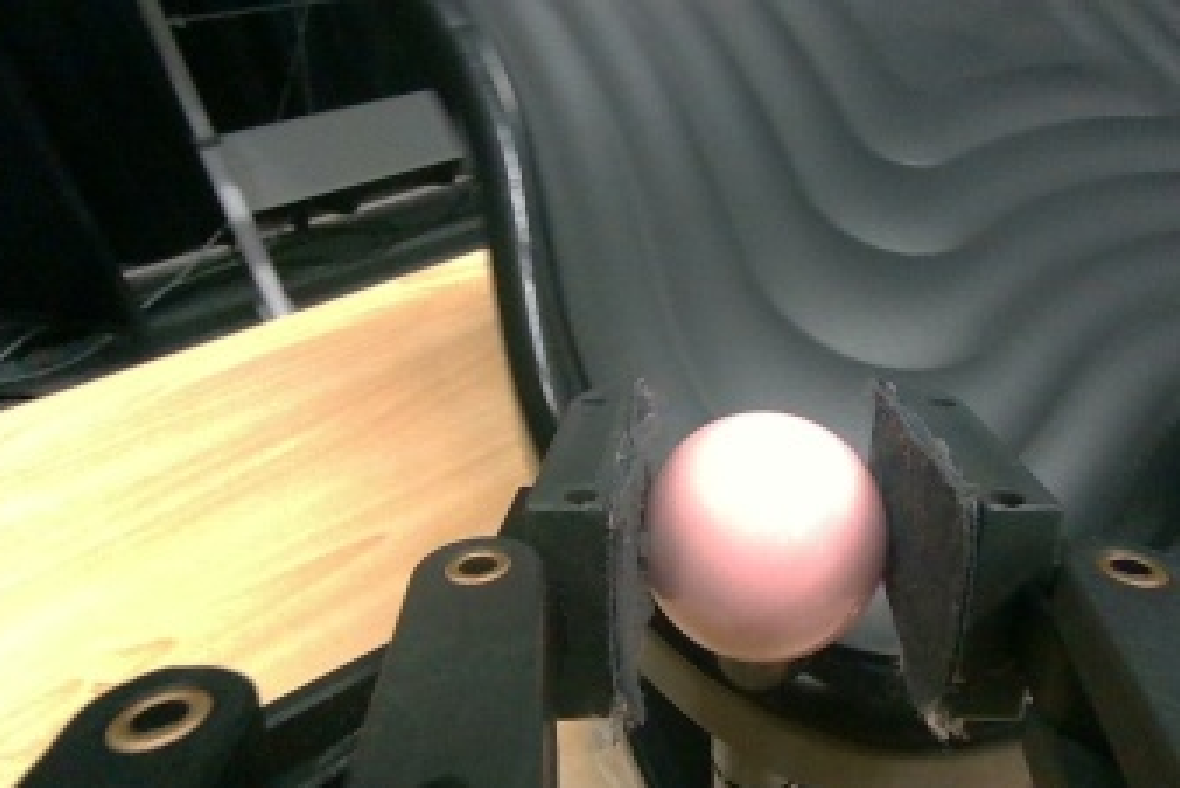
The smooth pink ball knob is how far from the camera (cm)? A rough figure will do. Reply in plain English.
The smooth pink ball knob has a depth from the camera of 8 cm.
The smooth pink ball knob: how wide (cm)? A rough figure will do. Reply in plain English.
The smooth pink ball knob is approximately 3 cm in width.
